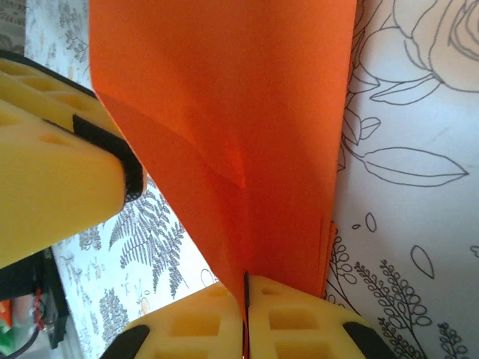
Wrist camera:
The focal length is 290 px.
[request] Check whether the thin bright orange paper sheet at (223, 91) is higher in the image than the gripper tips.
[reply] Yes.
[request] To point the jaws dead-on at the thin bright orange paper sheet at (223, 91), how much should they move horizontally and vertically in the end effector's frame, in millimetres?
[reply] Go 6 millimetres left and 59 millimetres up.
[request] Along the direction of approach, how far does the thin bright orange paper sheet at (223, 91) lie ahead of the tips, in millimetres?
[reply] Estimated 19 millimetres.
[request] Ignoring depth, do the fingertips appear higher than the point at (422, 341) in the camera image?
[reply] Yes.
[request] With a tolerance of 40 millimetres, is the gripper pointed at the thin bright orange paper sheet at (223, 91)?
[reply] no
